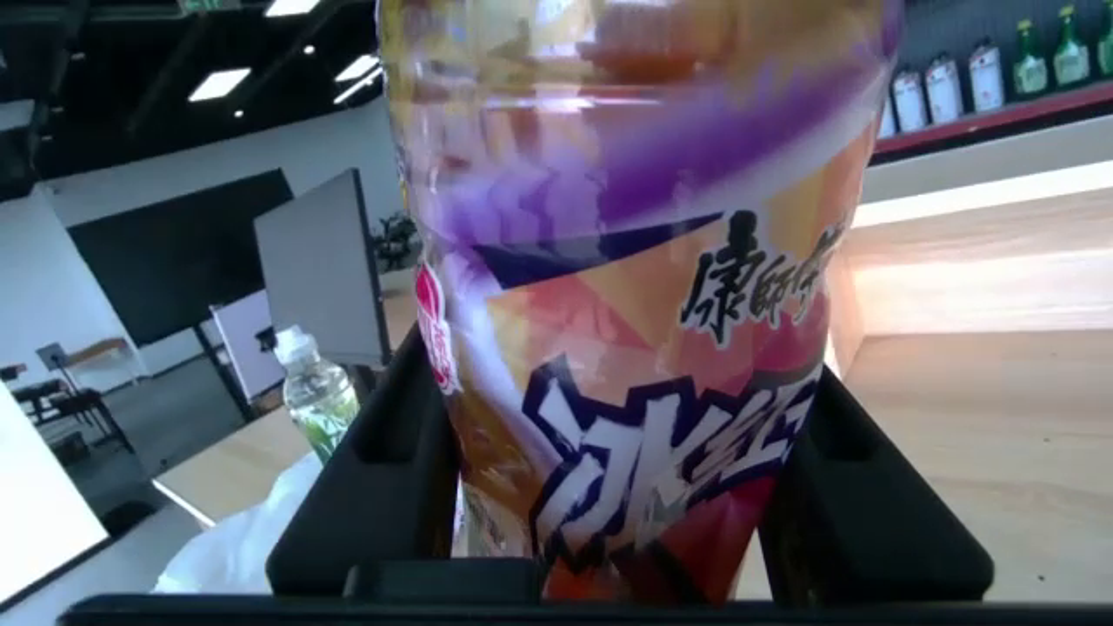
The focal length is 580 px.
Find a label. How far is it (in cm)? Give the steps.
Position in the image: (986, 80)
Opposite edges: (983, 50), (990, 110)
Apparent size = √((990 − 983)² + (110 − 50)²) = 60 px
Real size ≈ 16.1 cm
Depth = focal length × real size ÷ apparent size = 580 × 16.1 ÷ 60 = 155.6 cm
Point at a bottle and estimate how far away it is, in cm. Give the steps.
Position in the image: (319, 393)
Opposite edges: (286, 407), (341, 369)
Apparent size = √((341 − 286)² + (407 − 369)²) = 67 px
Real size ≈ 6.5 cm
Depth = focal length × real size ÷ apparent size = 580 × 6.5 ÷ 67 = 56.3 cm
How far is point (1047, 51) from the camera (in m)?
1.464
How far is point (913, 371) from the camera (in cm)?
52.5
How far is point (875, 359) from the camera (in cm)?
56.5
